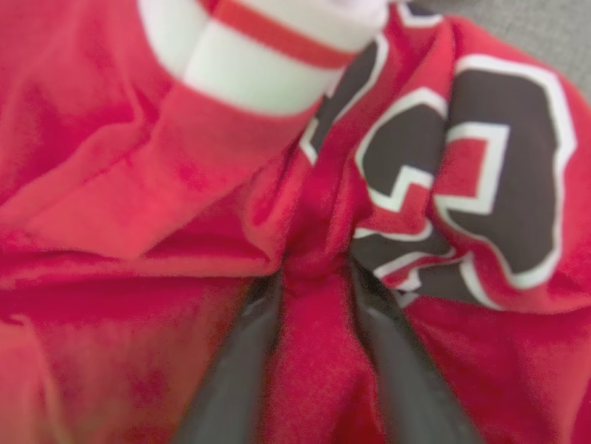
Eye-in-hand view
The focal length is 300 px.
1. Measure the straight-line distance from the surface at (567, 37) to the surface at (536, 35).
1 centimeter
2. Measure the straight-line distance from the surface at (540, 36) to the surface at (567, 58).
1 centimeter
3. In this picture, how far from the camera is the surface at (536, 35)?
9 centimeters
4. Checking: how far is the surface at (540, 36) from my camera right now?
9 centimeters
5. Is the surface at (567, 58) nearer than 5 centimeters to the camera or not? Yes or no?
No
